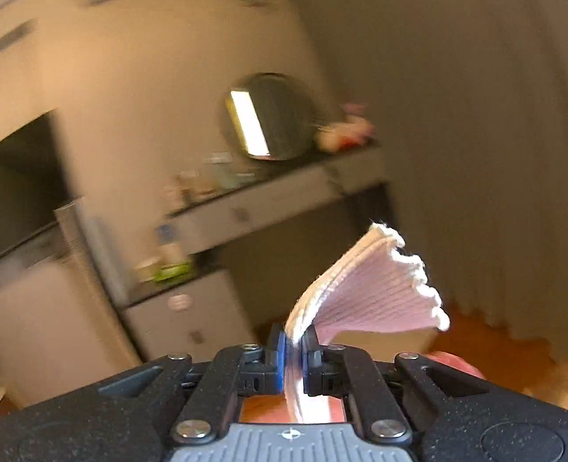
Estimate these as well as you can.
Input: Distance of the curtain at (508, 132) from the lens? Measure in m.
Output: 0.71
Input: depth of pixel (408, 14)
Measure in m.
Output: 0.84
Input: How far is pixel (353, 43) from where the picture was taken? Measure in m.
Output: 1.18
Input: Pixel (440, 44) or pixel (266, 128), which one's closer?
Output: pixel (440, 44)
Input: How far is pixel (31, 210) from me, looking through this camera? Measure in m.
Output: 1.30
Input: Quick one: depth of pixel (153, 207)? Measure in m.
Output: 1.46
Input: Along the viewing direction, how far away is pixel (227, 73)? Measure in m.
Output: 1.48
